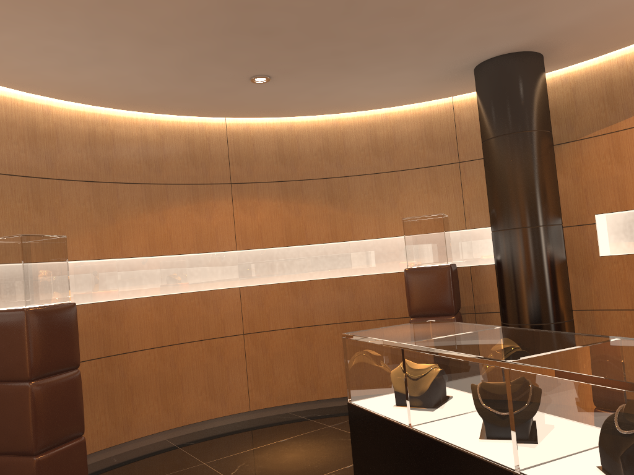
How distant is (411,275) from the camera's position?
212 inches

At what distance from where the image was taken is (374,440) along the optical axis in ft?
8.99

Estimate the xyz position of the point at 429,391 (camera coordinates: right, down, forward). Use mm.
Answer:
(468, 644, 2288)

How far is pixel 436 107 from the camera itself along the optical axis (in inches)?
243

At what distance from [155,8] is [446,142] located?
11.9ft

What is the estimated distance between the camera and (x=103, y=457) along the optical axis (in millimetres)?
5089

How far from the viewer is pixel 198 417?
5.69 m

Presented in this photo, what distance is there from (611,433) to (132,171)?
4974 mm

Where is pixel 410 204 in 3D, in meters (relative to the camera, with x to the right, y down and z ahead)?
(1.06, -0.38, 6.22)

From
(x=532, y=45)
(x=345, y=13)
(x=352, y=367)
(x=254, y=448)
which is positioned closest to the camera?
(x=352, y=367)

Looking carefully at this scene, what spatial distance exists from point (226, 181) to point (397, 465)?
13.5 feet

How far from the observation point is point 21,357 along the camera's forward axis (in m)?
3.65

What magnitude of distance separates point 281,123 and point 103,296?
2699 millimetres

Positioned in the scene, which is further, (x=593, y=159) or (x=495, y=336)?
(x=593, y=159)

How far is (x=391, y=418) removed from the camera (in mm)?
2584

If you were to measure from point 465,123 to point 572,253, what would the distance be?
1.78 metres

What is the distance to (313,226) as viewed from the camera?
20.6 ft

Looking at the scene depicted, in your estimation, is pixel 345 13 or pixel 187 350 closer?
pixel 345 13

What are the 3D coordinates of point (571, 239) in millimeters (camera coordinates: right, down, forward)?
(2529, 15, 5450)

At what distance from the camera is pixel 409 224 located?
17.8 ft

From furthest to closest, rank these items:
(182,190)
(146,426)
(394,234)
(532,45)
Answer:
(394,234) > (182,190) > (146,426) > (532,45)

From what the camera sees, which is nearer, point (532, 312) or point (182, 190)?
point (532, 312)

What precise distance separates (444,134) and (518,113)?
138 centimetres
